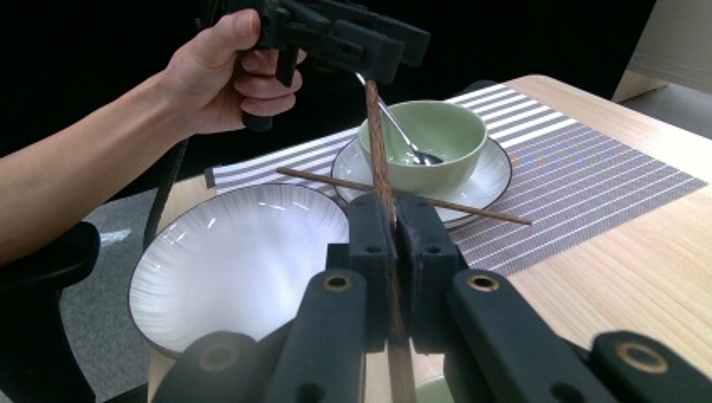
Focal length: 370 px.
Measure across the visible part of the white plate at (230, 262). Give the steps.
Real span ~ 17.7 cm
Edges: (142, 330), (333, 202)
Span in the image = sqrt((333 - 142)**2 + (330 - 202)**2) = 230 px
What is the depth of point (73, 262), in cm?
33.5
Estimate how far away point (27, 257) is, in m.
0.331
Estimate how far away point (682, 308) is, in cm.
25.9
